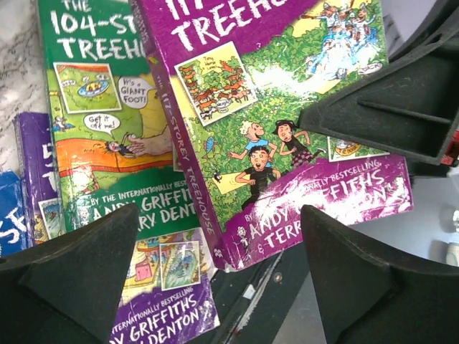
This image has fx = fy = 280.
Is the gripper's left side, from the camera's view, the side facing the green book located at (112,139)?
Yes.

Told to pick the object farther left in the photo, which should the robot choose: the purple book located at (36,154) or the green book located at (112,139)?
The purple book.

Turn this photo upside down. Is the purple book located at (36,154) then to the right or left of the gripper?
Right.

